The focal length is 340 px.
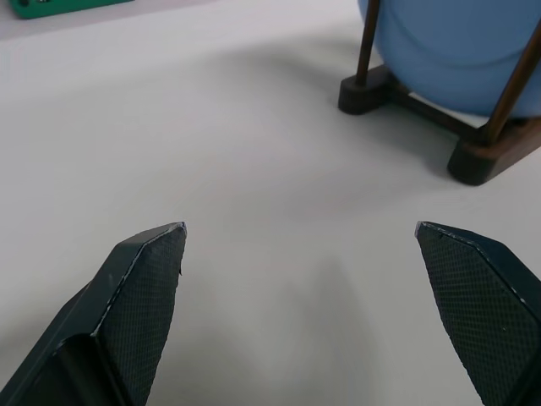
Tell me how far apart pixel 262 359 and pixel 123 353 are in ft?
0.214

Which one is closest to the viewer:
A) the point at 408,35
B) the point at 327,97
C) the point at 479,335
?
the point at 479,335

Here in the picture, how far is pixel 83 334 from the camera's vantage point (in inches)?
2.17

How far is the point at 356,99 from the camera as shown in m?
0.236

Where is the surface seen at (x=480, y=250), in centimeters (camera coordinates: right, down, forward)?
(4.6, 1.0, 7.3)

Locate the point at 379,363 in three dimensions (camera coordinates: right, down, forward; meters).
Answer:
(0.037, 0.054, 0.113)

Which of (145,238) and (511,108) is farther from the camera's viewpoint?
(511,108)

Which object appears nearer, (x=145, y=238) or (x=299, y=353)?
(x=145, y=238)

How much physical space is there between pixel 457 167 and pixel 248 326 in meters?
0.145

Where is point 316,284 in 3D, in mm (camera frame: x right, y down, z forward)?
(19, 34, 140)

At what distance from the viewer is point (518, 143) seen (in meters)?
0.191

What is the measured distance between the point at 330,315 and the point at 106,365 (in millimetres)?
90

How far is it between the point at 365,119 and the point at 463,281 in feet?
0.596

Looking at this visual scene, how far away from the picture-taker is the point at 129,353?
0.211 ft

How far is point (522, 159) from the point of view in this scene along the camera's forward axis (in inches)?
8.17

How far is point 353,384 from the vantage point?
0.110 metres

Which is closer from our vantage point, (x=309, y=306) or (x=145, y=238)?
(x=145, y=238)

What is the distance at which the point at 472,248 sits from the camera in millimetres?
75

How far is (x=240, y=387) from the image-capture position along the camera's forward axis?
0.355 ft

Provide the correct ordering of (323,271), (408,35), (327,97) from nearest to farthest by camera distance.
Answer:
(323,271), (408,35), (327,97)

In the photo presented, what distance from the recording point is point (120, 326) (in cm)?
6.2

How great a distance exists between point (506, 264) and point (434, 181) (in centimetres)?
13.4
